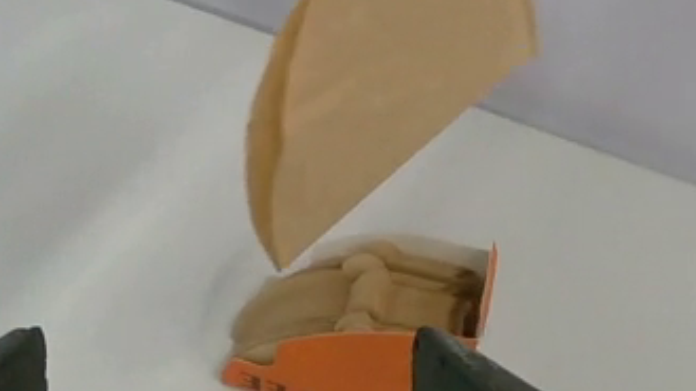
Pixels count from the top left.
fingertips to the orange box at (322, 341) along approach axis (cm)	14.5
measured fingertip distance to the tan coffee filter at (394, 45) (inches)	4.3
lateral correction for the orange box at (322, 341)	right
